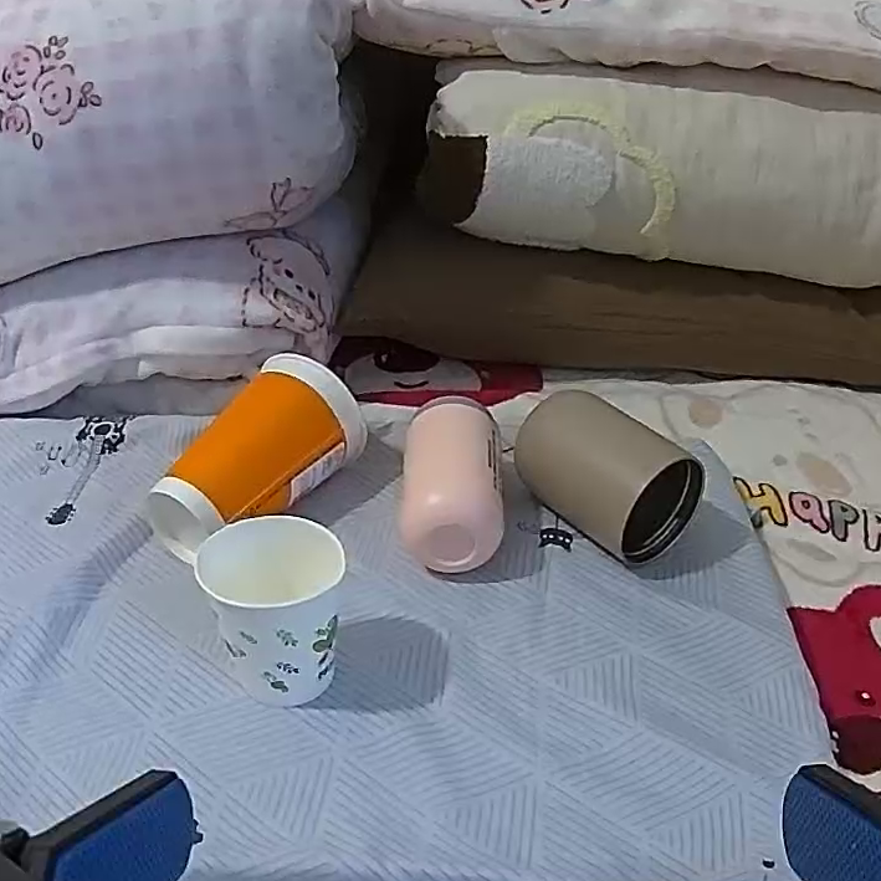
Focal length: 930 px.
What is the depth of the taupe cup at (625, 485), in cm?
57.0
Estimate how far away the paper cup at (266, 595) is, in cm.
47.3
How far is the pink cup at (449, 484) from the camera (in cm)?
54.6
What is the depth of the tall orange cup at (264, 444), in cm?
57.8
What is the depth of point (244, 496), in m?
0.53
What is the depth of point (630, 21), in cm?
59.1
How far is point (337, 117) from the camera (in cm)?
59.2
